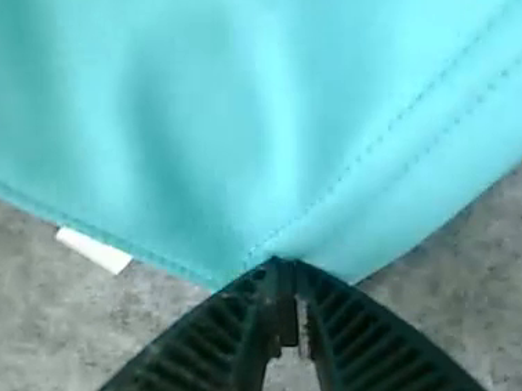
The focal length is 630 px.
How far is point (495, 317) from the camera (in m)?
0.135
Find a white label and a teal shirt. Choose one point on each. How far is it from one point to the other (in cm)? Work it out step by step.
White label: pixel (93, 249), depth ≈ 12.9 cm
Teal shirt: pixel (220, 39), depth ≈ 11.3 cm
Difference across the image ≈ 4.9 cm
Depth difference = 12.9 - 11.3 = 1.6 cm
Distance = √(difference across the image² + depth difference²) = √(4.9² + 1.6²) = 5.2 cm
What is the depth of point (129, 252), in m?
0.127
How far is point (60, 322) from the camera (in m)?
0.137
